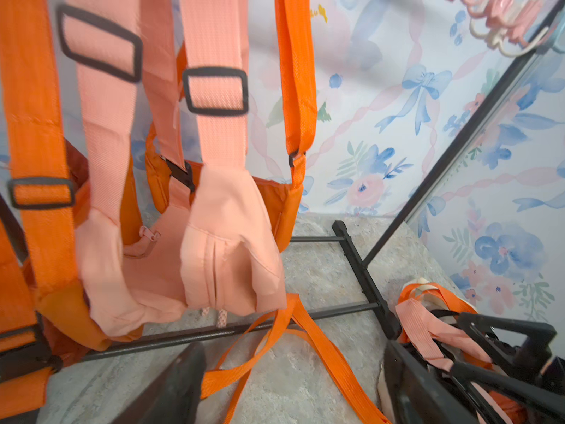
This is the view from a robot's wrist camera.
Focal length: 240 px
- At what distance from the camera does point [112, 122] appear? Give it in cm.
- 17.9 centimetres
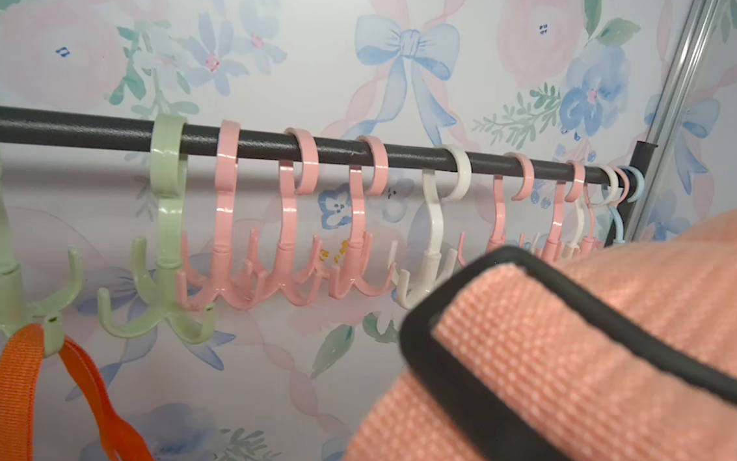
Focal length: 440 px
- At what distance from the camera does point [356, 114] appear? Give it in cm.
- 54.5 centimetres
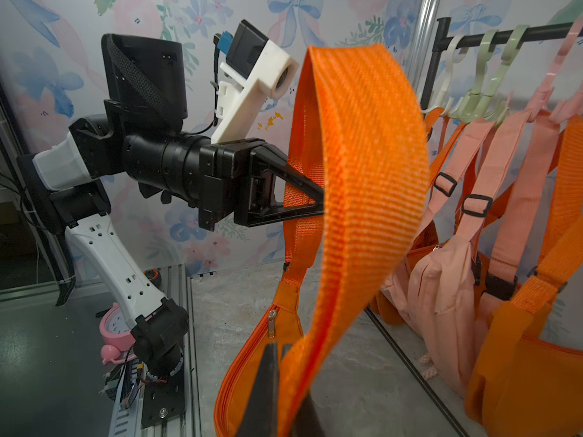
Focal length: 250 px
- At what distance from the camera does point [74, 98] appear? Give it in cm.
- 51.4 centimetres
